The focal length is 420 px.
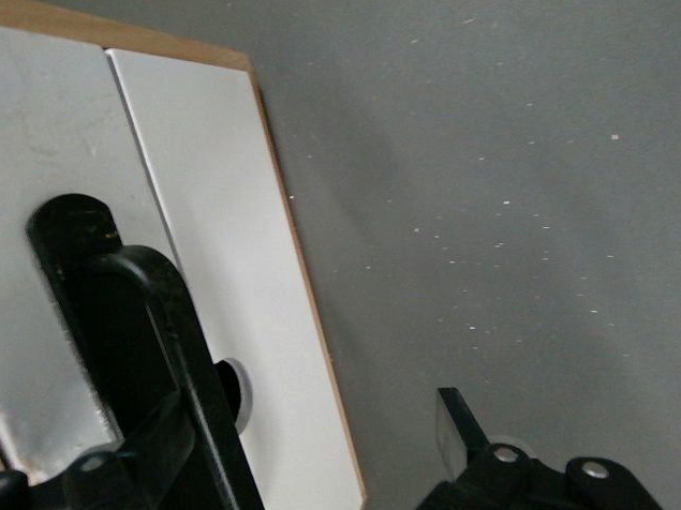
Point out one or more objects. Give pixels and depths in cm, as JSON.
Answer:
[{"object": "handle", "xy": [135, 309], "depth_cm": 15.1}]

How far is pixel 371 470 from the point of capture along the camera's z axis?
0.33 meters

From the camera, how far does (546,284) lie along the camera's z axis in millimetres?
241

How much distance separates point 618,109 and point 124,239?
236 millimetres

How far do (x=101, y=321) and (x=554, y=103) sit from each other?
231 millimetres

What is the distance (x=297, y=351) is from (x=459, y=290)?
110mm

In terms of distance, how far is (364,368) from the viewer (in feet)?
0.99

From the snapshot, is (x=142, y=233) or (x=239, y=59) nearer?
(x=142, y=233)

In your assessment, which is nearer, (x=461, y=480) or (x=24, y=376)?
(x=461, y=480)

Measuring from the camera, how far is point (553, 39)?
0.21 meters

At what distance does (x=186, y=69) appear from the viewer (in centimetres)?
20.4

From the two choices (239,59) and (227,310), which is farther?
(239,59)

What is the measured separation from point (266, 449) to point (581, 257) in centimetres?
20.3

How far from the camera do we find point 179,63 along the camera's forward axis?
201 mm

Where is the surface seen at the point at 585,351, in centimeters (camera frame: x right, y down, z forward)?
(14.6, 5.8, 24.4)

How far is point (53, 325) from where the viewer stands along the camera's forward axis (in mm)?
135

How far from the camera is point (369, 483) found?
0.33 metres

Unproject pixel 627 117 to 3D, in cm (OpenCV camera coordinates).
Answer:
(14.3, -6.8, 20.4)
